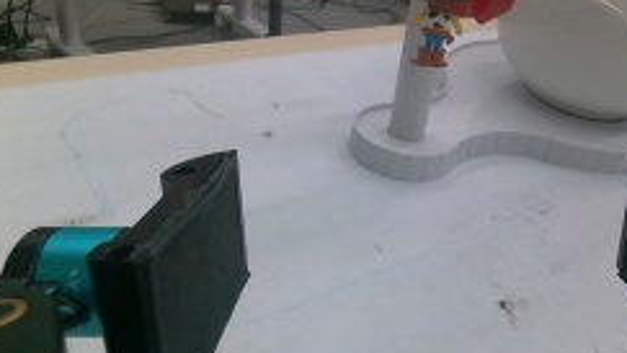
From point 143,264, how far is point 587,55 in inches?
11.63

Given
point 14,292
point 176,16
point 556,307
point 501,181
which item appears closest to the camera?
point 14,292

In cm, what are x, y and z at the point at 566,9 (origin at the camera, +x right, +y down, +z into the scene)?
(13.8, -9.2, 29.2)

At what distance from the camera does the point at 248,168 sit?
28.2 cm

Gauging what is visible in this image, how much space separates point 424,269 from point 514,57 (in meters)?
0.173

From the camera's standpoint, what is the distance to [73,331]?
8.0 cm

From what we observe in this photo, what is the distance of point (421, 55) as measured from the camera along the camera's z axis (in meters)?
0.236

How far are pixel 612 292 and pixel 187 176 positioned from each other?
0.684 ft

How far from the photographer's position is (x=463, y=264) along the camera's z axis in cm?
23.6

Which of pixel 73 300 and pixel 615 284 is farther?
pixel 615 284

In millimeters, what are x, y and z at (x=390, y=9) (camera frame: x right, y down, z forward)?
(365, -780, 2590)

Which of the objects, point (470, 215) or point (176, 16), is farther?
point (176, 16)

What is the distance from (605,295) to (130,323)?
0.708ft

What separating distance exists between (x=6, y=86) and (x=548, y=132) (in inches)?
11.95

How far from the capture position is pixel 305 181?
0.277 metres

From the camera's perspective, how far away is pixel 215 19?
84.87 inches

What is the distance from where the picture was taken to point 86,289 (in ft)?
0.263

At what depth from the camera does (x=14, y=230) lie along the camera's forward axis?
23.2cm

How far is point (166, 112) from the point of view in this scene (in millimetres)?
320

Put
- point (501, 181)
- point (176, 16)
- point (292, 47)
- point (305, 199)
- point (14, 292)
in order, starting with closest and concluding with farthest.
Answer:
point (14, 292) → point (305, 199) → point (501, 181) → point (292, 47) → point (176, 16)

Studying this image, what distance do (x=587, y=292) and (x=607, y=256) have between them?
32mm

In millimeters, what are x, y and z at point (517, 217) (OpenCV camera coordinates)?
(101, 21, 268)

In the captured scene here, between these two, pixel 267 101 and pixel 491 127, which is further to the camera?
pixel 267 101
